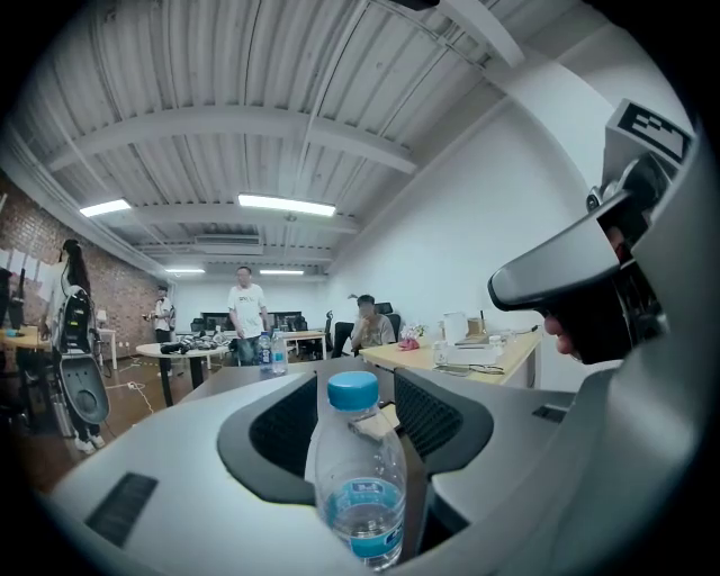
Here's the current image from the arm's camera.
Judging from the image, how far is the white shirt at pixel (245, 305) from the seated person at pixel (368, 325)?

Approx. 1.68 m

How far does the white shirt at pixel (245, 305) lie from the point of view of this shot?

Approx. 2.08 m

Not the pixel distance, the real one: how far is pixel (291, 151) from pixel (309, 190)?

Approx. 0.82 m

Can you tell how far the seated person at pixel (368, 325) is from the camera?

Approx. 2.05 m

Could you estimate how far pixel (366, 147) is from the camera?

Approx. 1.55 m

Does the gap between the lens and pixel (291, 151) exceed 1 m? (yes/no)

Yes

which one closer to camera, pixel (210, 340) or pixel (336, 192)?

Pixel (210, 340)

